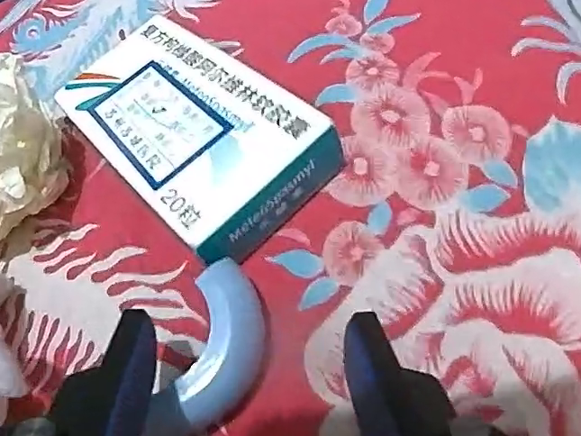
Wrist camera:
open gripper how much for the teal-and-white box at x=209, y=142?
(A) 0.022 m
(B) 0.033 m
(C) 0.072 m
(D) 0.049 m

(D)

Find the depth of the teal-and-white box at x=209, y=142.
(A) 0.150 m
(B) 0.084 m

(A)

